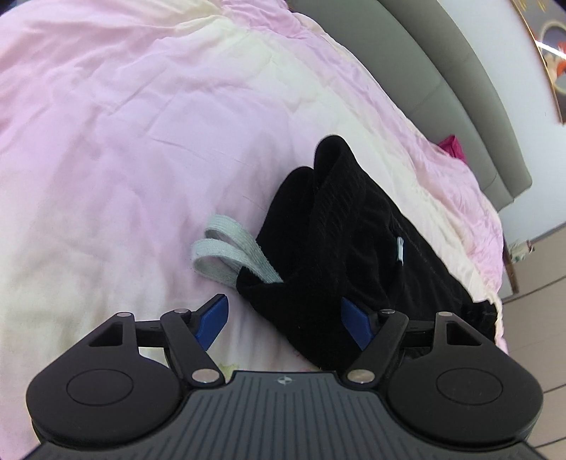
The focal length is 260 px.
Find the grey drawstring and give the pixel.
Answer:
(226, 257)

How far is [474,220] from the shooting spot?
799 millimetres

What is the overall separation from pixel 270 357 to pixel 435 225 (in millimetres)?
534

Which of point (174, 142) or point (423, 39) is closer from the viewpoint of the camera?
point (174, 142)

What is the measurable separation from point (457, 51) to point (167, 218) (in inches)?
49.60

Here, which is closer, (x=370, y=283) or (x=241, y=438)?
(x=241, y=438)

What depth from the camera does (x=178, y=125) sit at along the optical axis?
0.659ft

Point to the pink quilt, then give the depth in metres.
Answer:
[124,142], 0.162 metres

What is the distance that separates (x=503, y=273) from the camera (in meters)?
1.27

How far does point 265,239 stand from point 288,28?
55.2cm

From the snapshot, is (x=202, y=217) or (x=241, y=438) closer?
(x=241, y=438)

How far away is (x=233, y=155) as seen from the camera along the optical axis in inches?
9.08

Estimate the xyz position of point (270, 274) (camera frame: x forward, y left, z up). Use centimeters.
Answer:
(17.8, 0.9, -2.8)

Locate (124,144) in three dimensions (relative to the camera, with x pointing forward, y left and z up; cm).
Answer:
(16.2, 11.9, 6.7)

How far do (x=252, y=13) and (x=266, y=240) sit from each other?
519 mm

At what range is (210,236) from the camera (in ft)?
0.57

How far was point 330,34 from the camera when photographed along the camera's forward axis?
0.75 m

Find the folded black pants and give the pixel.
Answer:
(354, 255)

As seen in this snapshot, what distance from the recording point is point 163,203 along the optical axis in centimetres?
16.9

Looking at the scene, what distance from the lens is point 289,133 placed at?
30.2 cm
